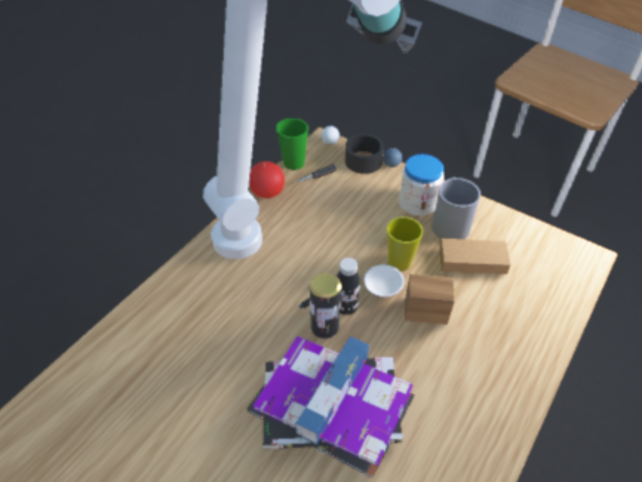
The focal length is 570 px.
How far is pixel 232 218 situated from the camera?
3.556ft

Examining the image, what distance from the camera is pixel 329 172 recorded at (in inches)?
52.57

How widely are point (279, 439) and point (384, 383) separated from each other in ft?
0.642

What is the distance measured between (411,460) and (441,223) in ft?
1.647

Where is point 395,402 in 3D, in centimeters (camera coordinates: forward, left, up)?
(90.8, -12.2, -26.5)

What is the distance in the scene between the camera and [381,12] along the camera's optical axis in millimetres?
785

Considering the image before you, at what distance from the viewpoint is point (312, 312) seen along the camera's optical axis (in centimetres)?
98.8

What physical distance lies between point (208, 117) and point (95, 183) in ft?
2.046

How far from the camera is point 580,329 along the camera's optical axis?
1.044 meters

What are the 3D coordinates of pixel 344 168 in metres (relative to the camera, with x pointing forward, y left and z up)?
(1.361, -0.057, 0.172)

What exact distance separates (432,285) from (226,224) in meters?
0.402

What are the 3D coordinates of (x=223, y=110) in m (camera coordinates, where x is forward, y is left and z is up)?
(0.972, 0.162, 0.216)

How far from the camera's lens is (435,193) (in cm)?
120.7

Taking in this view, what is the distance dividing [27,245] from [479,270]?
5.936 feet

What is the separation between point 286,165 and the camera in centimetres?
134.9

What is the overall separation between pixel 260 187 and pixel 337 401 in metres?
0.539

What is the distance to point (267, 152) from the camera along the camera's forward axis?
2618 millimetres

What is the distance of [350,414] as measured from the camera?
0.895 meters
